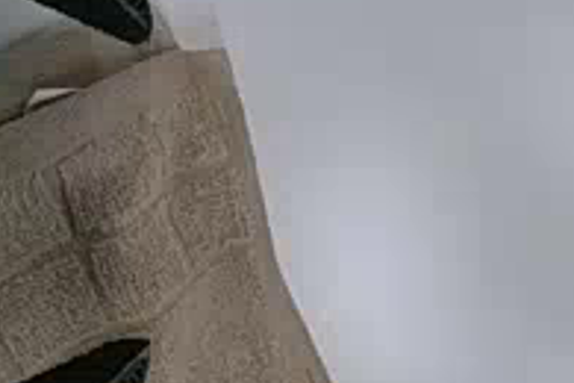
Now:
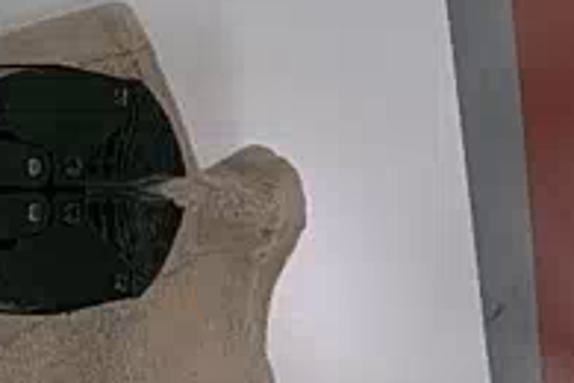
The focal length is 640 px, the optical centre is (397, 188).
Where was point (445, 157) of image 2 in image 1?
[569, 102]
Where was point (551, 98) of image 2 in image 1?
out of view
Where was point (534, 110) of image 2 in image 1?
out of view
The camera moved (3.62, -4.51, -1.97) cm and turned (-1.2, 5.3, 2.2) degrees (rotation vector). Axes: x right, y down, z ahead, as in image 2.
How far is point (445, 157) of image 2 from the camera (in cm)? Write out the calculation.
Match in image 1: (569, 102)
Lens distortion: small
Without the rotation = (569, 102) rotated by (1.2, -5.3, -2.2) degrees = (504, 85)
Parallax in y = 85 - 157 = -72 px
Pixels from centre = 85 - 188 = -103 px
Depth = (focal length * move down - pixels from centre * move ahead) / parallax = (640 * (-4.51) - (-103) * (-1.97)) / (-72) = (-2886.4 - 202.91) / (-72) = -3089.31 / (-72) = 42.9 cm
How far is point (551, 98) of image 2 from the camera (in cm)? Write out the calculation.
Match in image 1: out of view, so can't triangulate
Depth by eye ≈ 245.4 cm
